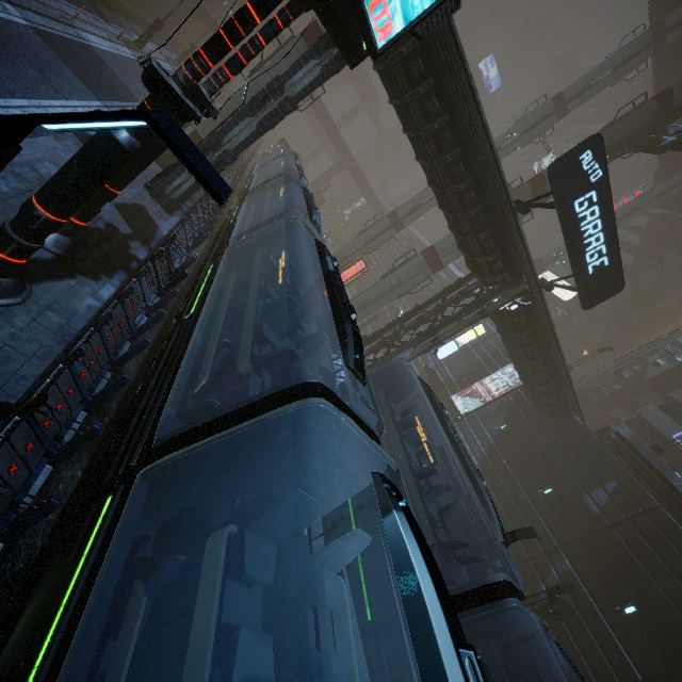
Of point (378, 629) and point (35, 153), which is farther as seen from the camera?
point (35, 153)

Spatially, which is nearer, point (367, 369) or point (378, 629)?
point (378, 629)

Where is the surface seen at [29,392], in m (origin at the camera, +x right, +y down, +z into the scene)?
(-5.16, 0.86, 5.65)

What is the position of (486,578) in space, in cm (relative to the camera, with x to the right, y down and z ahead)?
(322, 525, 755)

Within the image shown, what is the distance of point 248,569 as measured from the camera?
3355 mm

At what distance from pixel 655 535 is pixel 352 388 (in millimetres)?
19350

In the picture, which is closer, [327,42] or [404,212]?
[327,42]

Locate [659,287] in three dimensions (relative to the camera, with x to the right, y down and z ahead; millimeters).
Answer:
(41918, -7092, 44938)

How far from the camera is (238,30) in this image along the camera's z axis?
4.89 m

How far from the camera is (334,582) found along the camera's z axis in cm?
438

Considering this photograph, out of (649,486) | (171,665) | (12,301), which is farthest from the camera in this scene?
(649,486)

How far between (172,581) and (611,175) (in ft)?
283

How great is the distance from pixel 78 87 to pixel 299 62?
9.02 metres

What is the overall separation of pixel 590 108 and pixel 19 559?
4272 inches

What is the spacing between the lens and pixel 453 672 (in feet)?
7.98

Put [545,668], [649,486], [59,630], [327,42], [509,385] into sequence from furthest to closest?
1. [509,385]
2. [649,486]
3. [545,668]
4. [327,42]
5. [59,630]

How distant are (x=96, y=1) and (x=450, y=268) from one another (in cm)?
4104

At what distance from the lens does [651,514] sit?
760 inches

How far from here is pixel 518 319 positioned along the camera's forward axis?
19125mm

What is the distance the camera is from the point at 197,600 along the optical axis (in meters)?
3.01

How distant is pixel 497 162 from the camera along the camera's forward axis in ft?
44.9

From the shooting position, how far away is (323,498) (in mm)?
5379

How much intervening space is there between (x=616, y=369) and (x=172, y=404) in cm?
4437
